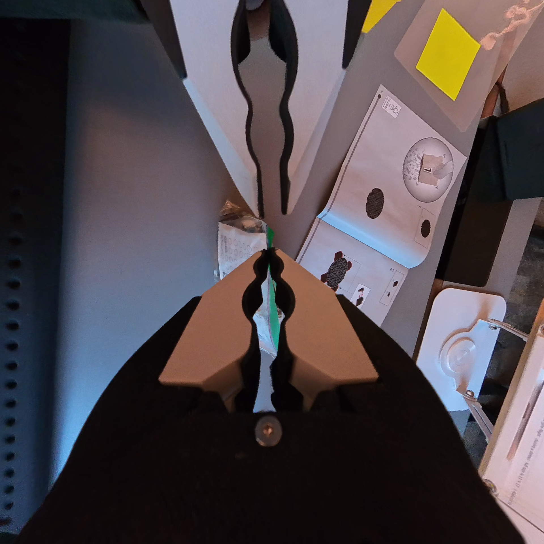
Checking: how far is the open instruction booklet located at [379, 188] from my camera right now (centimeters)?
Close to 31.3 cm.
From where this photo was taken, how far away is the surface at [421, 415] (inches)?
About 2.2 in.
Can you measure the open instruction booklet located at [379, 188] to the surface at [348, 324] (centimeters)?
Roughly 29.3 cm.
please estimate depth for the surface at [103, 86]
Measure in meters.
Around 0.228 m.
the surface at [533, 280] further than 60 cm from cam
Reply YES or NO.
YES
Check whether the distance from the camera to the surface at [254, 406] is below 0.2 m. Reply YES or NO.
NO
